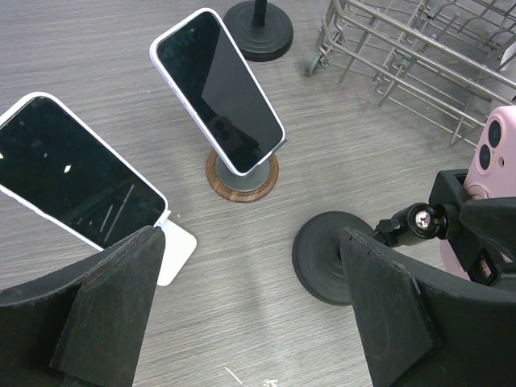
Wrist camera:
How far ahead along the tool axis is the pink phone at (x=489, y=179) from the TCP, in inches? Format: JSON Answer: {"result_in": 1.6}
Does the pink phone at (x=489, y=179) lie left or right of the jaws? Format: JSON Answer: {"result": "right"}
